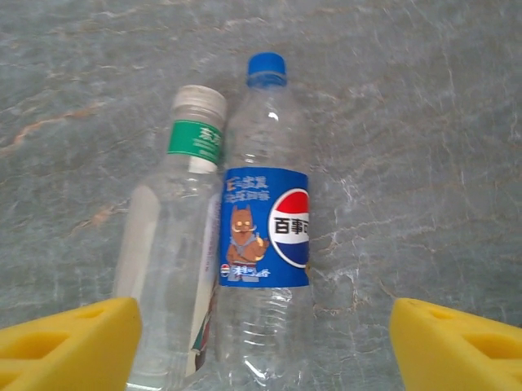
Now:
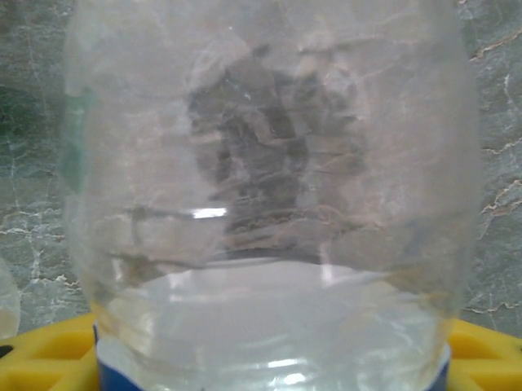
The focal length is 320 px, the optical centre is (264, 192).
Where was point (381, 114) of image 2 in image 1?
[324, 134]
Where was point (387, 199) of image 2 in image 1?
[327, 161]
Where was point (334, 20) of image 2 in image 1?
[309, 108]
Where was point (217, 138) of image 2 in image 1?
[271, 140]
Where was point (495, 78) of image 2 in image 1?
[360, 125]
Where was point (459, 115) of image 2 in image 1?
[350, 135]
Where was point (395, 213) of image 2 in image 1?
[330, 166]
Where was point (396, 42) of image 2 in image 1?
[328, 114]
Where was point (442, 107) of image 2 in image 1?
[344, 132]
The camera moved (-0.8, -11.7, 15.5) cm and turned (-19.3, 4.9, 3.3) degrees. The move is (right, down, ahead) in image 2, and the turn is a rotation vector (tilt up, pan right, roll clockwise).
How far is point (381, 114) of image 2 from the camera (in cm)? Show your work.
In image 1: (324, 134)
Lens distortion: small
With the camera's turn undone = (324, 134) rotated by (19.3, -4.9, -3.3) degrees = (295, 9)
Shift in y = 9 − 114 = -105 px
Pixels from centre = 9 − 192 = -183 px
Depth = (focal length × move down − pixels from centre × move ahead) / shift = (320 × (-11.7) − (-183) × 15.5) / (-105) = (-3744 − (-2836.5)) / (-105) = -907.5 / (-105) = 8.6 cm
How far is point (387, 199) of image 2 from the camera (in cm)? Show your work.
In image 1: (327, 161)
Lens distortion: small
With the camera's turn undone = (327, 161) rotated by (19.3, -4.9, -3.3) degrees = (298, 42)
Shift in y = 42 − 199 = -157 px
Pixels from centre = 42 − 192 = -150 px
Depth = (focal length × move down − pixels from centre × move ahead) / shift = (320 × (-11.7) − (-150) × 15.5) / (-157) = (-3744 − (-2325)) / (-157) = -1419 / (-157) = 9.0 cm
